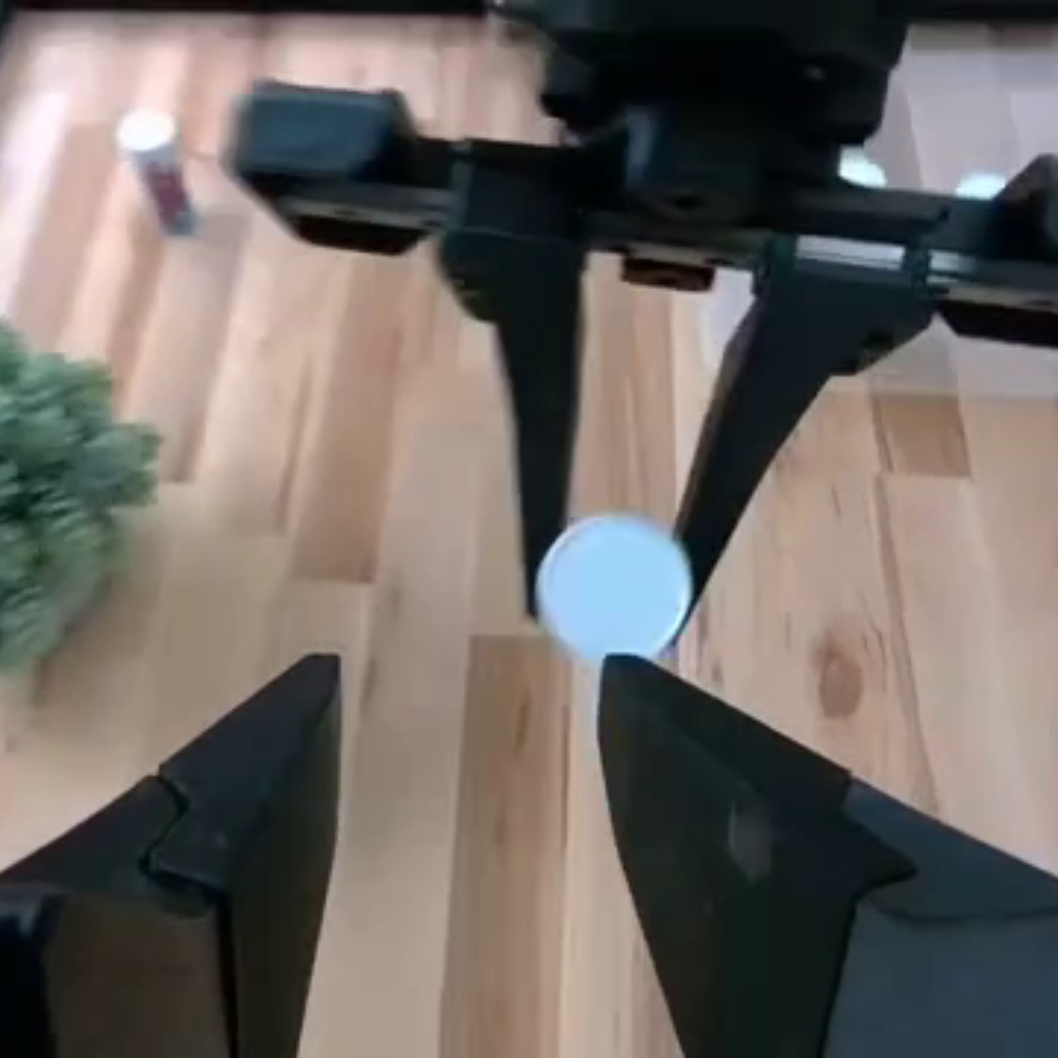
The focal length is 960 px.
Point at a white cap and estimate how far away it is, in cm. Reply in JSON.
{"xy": [612, 583], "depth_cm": 17.1}
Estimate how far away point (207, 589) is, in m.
0.427
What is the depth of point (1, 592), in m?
0.323
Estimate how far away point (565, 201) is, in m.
0.179
